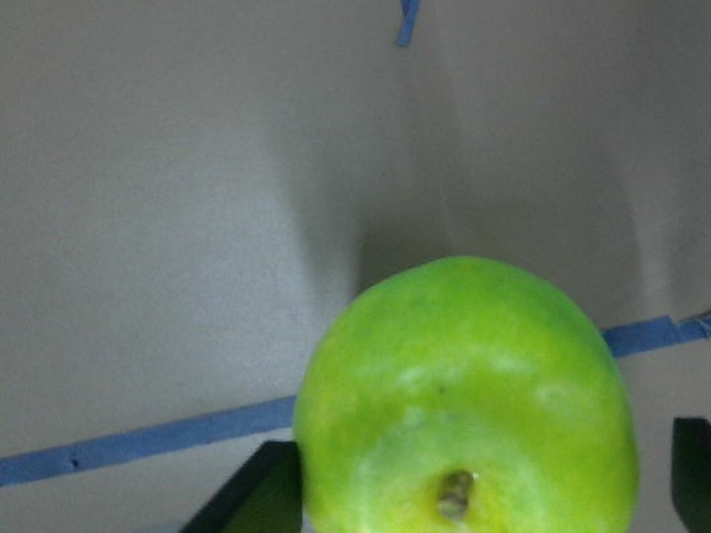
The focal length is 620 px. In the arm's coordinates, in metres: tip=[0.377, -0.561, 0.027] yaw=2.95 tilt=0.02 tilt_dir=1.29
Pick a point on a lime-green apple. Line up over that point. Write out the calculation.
Lime-green apple: pixel (463, 404)
Going straight down, the gripper lands at: (477, 435)
Offset right in the picture: about -0.005 m
Offset up in the picture: about 0.026 m
Picture right, in the arm's axes = (cos(yaw), sin(yaw)) = (cos(2.95), sin(2.95)) = (-0.982, 0.190)
Picture up, in the arm's axes = (-sin(yaw), cos(yaw)) = (-0.190, -0.982)
Move = offset right * picture right + offset up * picture up = -0.005 * (-0.982, 0.190) + 0.026 * (-0.190, -0.982) = (0.000, -0.026) m
New position = tip + move = (0.377, -0.561) + (0.000, -0.026) = (0.377, -0.587) m
Distance to move = sqrt(0.000^2 + (-0.026)^2) = 0.026 m
Lined up before the move (within 0.02 m)? 0.026 >= 0.02, so no
